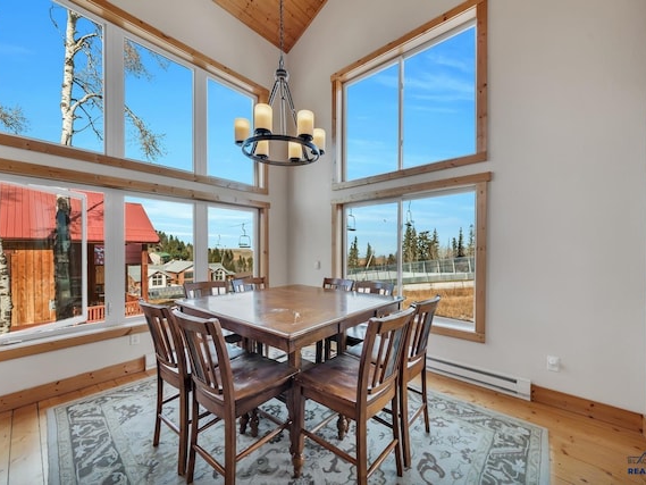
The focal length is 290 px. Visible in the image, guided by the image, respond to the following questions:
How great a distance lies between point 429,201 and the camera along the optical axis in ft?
11.2

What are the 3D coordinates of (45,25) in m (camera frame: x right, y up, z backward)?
(-2.71, 2.13, -2.92)

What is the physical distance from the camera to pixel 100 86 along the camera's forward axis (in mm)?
3215

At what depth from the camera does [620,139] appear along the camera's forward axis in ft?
7.21

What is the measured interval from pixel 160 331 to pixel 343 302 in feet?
4.20

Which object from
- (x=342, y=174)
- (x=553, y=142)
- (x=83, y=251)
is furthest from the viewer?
(x=342, y=174)

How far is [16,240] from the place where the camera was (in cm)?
271

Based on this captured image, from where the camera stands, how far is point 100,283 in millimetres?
3166

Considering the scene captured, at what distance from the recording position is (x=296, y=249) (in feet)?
15.9

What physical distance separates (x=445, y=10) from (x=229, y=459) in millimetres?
4440

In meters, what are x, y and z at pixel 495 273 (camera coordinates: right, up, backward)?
(1.71, -0.30, -2.81)

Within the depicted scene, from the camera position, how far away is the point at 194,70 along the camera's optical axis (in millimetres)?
3994

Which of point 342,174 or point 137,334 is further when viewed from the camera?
point 342,174

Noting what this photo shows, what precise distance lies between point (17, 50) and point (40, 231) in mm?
1675

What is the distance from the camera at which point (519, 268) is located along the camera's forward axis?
8.76 ft

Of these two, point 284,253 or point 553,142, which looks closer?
point 553,142

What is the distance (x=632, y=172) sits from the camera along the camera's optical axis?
2154mm

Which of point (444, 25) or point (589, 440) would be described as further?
point (444, 25)

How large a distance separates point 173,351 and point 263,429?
0.95 meters

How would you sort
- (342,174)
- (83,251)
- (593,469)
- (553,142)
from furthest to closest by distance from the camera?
(342,174) > (83,251) > (553,142) > (593,469)

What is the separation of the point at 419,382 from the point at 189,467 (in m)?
2.22

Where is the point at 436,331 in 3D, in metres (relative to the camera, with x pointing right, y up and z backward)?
(1.26, -0.98, -3.17)

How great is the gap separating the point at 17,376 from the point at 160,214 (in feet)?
6.42
